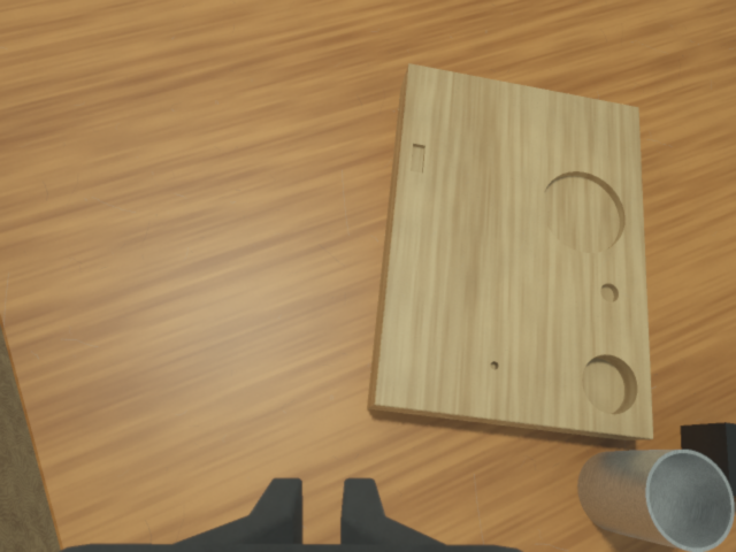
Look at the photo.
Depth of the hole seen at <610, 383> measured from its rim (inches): 0.5
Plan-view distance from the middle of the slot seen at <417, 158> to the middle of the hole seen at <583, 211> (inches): 4.2
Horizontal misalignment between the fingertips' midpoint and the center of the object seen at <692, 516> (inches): 7.1
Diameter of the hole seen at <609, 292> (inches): 0.5
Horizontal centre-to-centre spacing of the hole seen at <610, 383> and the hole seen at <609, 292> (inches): 2.1
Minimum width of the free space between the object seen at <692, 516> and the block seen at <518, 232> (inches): 0.3
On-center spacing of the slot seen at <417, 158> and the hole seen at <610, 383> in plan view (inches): 6.7
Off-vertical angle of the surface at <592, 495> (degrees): 1
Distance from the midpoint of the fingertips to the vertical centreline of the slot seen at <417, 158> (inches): 7.7
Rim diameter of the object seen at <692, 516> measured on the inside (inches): 1.6
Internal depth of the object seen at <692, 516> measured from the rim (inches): 2.3
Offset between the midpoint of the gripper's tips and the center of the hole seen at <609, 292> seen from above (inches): 8.1
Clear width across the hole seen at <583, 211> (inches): 2.1
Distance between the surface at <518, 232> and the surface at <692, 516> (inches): 6.8
